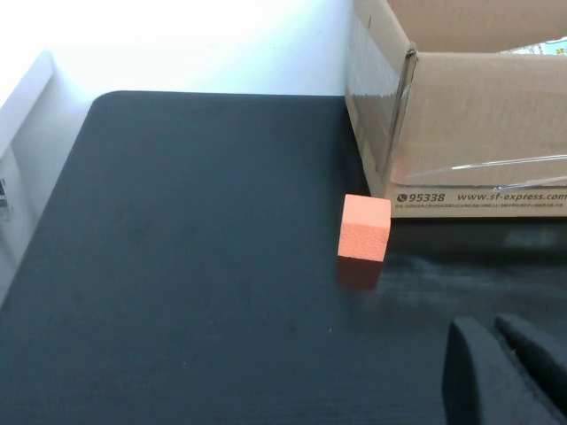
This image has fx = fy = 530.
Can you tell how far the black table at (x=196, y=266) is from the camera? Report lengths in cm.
41.7 centimetres

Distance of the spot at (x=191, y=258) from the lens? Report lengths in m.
0.424 metres

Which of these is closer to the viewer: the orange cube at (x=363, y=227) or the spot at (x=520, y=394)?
the spot at (x=520, y=394)

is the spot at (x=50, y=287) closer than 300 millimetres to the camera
no

